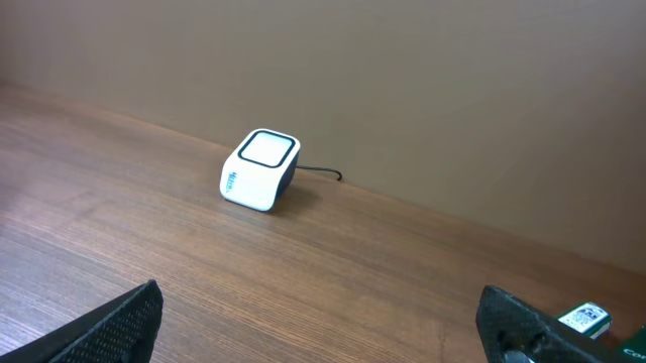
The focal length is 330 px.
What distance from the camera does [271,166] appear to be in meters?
0.484

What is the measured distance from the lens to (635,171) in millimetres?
508

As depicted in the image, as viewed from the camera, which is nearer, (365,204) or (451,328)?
(451,328)

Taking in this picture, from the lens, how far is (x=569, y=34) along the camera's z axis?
1.529ft

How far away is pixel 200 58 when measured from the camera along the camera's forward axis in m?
0.635

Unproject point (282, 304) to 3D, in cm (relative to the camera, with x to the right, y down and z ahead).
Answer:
(-3.9, 12.9, 34.0)

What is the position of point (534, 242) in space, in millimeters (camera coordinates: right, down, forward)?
(383, 111, 580)

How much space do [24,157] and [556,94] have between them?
81.6 cm

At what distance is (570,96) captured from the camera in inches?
19.42

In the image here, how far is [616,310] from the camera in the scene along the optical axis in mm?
449

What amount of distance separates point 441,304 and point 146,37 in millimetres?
706

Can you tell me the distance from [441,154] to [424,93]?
112 millimetres

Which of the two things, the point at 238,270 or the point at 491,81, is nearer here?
the point at 238,270

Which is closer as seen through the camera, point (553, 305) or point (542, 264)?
point (553, 305)

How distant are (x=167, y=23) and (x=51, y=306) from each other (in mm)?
541

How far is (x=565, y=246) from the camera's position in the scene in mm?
577

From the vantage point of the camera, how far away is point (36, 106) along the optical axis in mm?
679
